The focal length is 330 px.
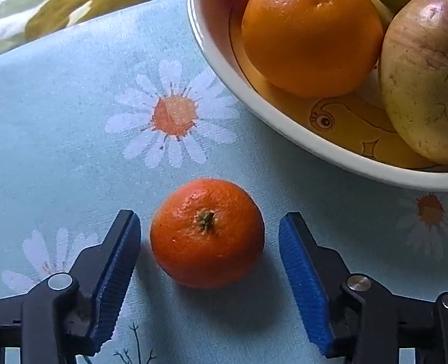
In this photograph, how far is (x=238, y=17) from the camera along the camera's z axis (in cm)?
15.8

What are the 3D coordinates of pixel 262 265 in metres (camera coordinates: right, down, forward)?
(0.015, 0.033, 0.126)

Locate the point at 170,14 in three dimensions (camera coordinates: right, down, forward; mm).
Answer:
(-32, -98, 178)

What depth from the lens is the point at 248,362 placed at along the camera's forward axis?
112 millimetres

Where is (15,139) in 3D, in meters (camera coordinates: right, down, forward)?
(-0.108, -0.019, 0.148)

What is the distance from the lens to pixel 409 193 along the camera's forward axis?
5.29 inches

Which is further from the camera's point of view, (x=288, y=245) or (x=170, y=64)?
(x=170, y=64)

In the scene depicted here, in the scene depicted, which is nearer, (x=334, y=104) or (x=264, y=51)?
(x=264, y=51)

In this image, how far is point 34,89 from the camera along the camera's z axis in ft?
0.524

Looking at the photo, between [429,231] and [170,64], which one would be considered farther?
[170,64]

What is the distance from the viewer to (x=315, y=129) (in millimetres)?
138

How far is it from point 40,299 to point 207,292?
0.067 meters

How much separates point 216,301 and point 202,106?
0.287 ft

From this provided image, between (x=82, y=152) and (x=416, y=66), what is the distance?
14.2cm

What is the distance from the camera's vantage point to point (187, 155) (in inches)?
5.67

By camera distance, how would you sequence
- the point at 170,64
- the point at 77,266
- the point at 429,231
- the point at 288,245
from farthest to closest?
the point at 170,64, the point at 429,231, the point at 288,245, the point at 77,266

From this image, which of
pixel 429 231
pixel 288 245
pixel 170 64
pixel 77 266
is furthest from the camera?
pixel 170 64

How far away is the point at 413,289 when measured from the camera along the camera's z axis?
0.390ft

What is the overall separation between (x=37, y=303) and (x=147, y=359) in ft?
0.201

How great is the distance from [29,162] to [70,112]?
0.033 metres

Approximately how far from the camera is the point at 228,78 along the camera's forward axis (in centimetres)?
11.5

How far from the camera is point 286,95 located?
0.473 feet

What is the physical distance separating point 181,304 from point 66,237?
5.6 centimetres
